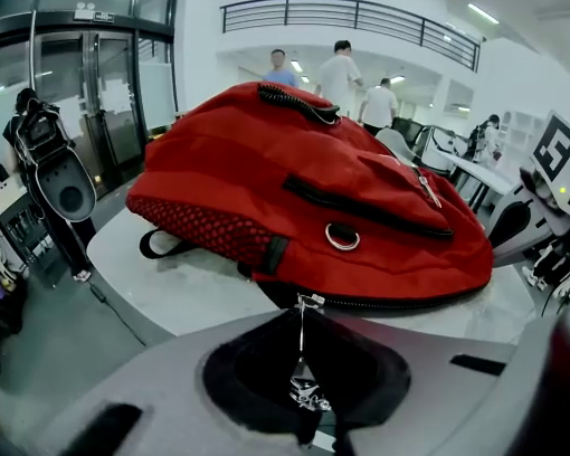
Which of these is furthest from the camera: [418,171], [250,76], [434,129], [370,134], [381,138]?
[250,76]

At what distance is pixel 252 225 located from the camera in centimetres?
11.1

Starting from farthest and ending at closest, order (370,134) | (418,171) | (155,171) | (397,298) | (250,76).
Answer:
(250,76) > (370,134) > (418,171) > (155,171) > (397,298)

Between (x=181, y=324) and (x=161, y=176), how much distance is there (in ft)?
0.399

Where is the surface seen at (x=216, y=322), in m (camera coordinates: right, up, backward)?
(-0.051, -0.068, -0.110)

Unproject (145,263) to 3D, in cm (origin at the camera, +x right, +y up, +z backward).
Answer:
(-13.7, -3.4, -14.1)

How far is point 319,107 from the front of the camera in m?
0.142

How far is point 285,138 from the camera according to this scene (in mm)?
115

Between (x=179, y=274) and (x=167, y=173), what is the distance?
87 mm

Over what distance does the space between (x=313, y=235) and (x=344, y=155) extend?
0.070m

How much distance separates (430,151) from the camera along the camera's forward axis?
8.119 feet

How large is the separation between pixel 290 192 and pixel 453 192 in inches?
12.89

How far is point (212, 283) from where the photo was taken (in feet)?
0.433

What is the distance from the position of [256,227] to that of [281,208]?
26 millimetres

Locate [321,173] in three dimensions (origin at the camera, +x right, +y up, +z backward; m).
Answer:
(0.027, 0.041, -0.122)

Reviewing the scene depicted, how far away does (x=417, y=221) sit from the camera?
0.134 meters

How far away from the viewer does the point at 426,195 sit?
0.482ft

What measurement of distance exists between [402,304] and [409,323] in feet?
0.062

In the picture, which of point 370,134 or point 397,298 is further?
point 370,134

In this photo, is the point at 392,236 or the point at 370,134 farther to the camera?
the point at 370,134

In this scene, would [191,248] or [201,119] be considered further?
[191,248]

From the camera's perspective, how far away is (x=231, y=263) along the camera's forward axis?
0.145 m

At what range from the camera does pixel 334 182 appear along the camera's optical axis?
0.402ft
